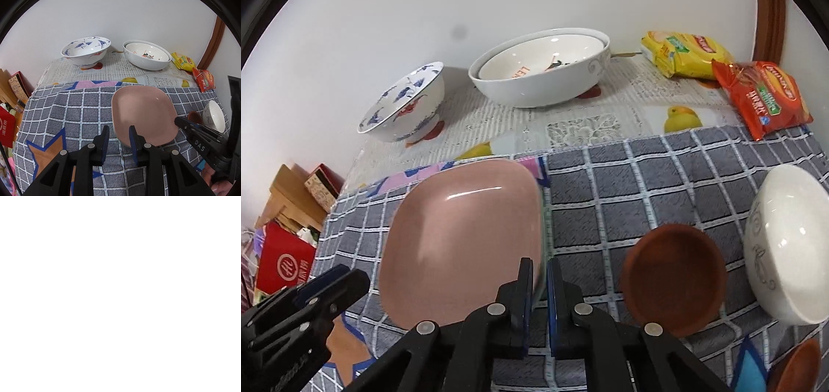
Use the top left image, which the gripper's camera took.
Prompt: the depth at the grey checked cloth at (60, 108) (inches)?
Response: 7.8 inches

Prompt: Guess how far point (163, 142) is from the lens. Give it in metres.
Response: 0.151 metres

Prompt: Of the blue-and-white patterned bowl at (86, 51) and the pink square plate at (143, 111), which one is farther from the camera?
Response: the blue-and-white patterned bowl

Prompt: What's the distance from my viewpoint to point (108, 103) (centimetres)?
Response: 22.8 centimetres

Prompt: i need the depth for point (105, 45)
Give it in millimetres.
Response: 292 millimetres

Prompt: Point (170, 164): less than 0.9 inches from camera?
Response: nope

